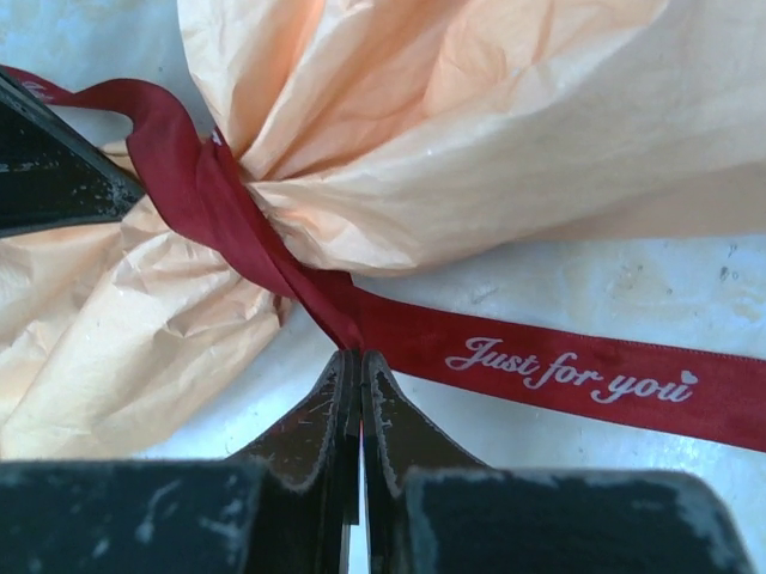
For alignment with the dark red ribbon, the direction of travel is right.
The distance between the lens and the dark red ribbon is 14.5 centimeters.
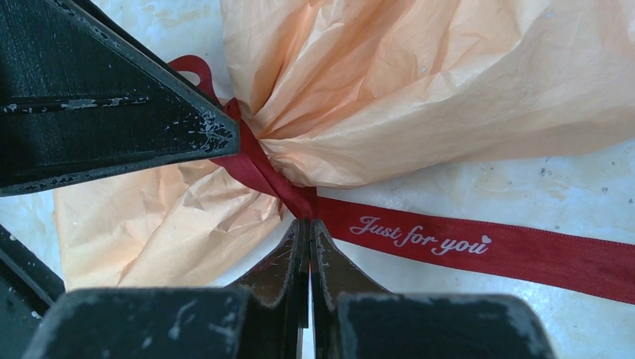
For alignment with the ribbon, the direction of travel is right.
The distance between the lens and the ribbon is 14.6 centimeters.
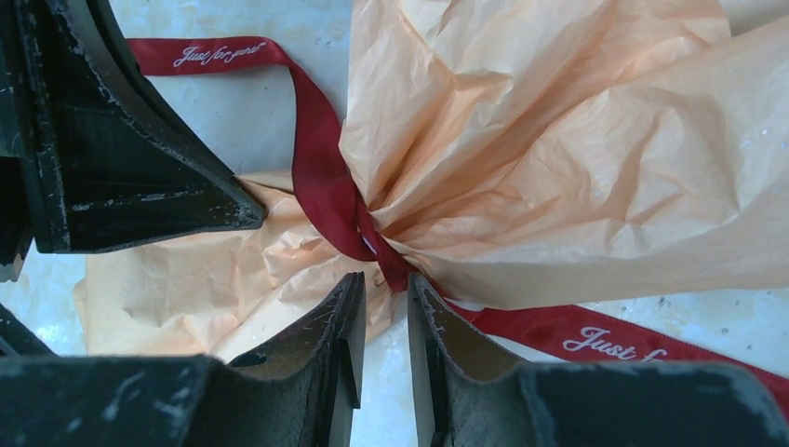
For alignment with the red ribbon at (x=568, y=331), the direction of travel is right.
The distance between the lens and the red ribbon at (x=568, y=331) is 18.0 centimeters.
